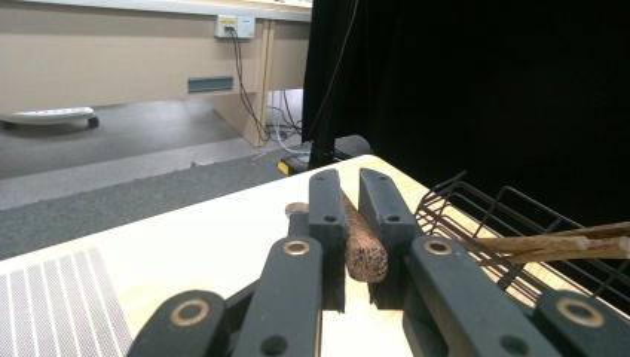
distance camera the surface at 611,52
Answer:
Approx. 33.7 inches.
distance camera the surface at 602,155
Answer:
Approx. 35.7 inches.
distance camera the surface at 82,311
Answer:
Approx. 11.7 inches.
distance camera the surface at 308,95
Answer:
Approx. 58.9 inches.
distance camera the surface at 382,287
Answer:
Approx. 3.2 inches.
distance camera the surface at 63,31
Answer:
Approx. 41.4 inches.
